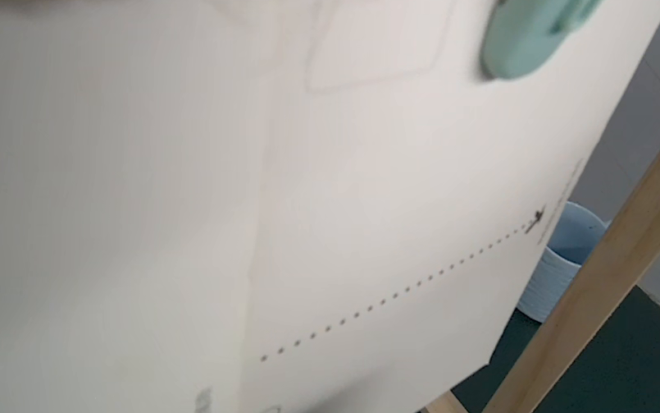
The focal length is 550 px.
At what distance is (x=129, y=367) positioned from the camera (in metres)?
0.07

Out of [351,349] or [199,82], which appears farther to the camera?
[351,349]

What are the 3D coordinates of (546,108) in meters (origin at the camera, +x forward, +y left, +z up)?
(0.096, -0.039, 0.017)

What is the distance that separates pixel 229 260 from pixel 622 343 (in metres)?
0.60

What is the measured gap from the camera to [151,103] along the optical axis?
52 millimetres

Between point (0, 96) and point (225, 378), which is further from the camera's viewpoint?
point (225, 378)

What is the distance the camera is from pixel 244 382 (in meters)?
0.09

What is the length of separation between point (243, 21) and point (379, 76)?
2.0 cm

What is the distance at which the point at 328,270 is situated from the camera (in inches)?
3.46

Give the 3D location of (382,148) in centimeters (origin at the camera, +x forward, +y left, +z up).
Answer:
(7.6, -0.8, 0.8)

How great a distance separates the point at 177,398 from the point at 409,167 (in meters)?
0.05

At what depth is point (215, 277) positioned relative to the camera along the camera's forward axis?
7.2cm

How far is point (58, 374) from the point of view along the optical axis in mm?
66

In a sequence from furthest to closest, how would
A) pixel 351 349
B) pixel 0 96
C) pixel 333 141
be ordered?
pixel 351 349 > pixel 333 141 > pixel 0 96

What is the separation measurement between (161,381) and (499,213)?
0.07 m

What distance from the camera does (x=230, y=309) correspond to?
0.08m

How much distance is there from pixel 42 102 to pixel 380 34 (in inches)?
1.34

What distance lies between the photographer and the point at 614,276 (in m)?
0.27

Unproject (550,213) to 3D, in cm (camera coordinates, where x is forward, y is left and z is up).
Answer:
(13.2, -5.5, -0.2)

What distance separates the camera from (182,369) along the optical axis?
79 mm

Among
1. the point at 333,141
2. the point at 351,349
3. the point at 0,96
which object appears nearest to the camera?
the point at 0,96

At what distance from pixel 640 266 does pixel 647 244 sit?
13mm

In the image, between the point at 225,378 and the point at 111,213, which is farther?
the point at 225,378
